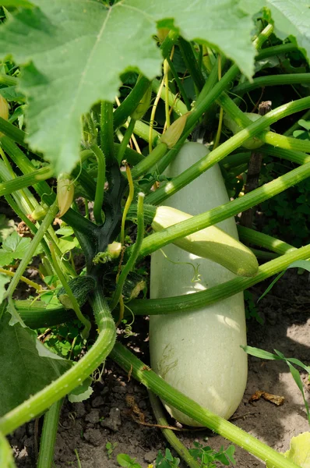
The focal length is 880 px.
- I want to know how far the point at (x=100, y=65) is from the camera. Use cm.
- Its depth is about 79.3 centimeters.
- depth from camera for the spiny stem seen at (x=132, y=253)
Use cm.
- Looks like 101.3 centimeters.
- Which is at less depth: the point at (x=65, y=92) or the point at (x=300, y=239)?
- Going with the point at (x=65, y=92).
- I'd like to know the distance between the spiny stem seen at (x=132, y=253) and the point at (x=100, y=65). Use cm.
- They're about 28.1 centimeters apart.
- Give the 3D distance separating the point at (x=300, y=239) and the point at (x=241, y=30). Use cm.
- approx 60.3 centimeters
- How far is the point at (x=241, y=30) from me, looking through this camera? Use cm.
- Depth: 82.5 centimeters.
